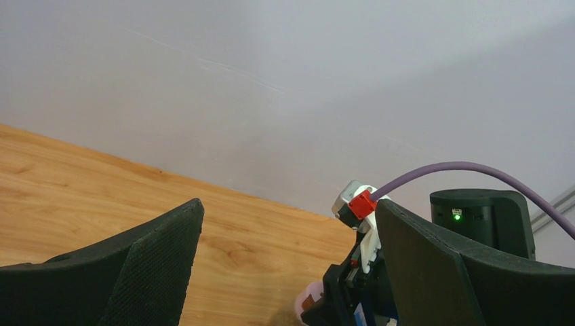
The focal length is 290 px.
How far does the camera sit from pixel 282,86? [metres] 0.480 metres, roughly.
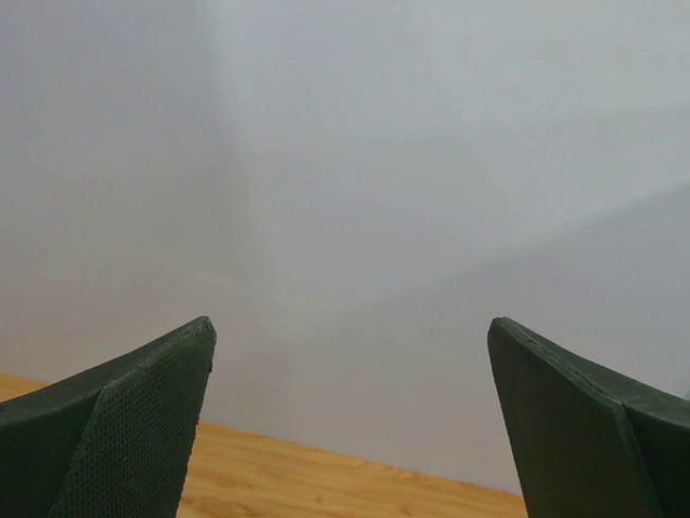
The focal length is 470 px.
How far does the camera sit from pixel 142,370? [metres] 0.096 metres, roughly.
